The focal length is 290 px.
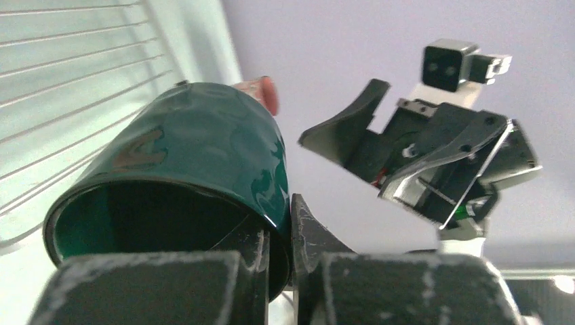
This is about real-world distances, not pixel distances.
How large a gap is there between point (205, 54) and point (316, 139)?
46.8 centimetres

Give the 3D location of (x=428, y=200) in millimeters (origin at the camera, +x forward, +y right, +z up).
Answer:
(231, 111, -29)

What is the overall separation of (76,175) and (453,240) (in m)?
0.471

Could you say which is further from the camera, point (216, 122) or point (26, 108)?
point (26, 108)

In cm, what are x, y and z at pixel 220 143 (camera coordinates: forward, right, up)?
(10.3, -2.4, 0.7)

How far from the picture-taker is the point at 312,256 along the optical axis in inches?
2.75

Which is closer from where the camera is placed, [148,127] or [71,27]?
[148,127]

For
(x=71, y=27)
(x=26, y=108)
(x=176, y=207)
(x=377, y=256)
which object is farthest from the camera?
(x=71, y=27)

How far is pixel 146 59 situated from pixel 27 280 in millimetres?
332

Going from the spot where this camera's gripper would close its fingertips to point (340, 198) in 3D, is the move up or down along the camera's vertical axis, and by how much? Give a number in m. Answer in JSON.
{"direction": "down", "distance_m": 0.084}

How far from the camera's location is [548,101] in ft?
2.143

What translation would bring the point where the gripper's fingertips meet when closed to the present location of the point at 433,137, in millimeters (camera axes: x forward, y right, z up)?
(110, 131, 41)

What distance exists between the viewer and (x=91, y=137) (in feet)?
1.171

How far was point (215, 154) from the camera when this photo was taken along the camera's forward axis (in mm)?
98

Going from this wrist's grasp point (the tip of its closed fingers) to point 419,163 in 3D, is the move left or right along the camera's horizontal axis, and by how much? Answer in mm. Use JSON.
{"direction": "right", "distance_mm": 95}

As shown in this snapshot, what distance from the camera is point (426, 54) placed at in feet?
0.930

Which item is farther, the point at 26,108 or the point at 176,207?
the point at 26,108

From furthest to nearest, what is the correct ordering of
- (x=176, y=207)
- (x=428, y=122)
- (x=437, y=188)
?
(x=428, y=122)
(x=437, y=188)
(x=176, y=207)

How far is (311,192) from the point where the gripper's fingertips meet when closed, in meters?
0.739

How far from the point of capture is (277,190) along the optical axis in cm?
10.6

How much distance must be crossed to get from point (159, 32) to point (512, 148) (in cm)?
52.6

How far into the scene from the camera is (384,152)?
29.0cm

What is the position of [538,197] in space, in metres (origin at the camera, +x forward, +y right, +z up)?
(0.726, 0.626, -0.085)

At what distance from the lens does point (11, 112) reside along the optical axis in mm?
285

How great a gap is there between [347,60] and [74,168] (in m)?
0.619

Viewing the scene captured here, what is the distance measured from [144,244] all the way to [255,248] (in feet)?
0.281

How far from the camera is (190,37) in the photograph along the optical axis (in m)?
0.584
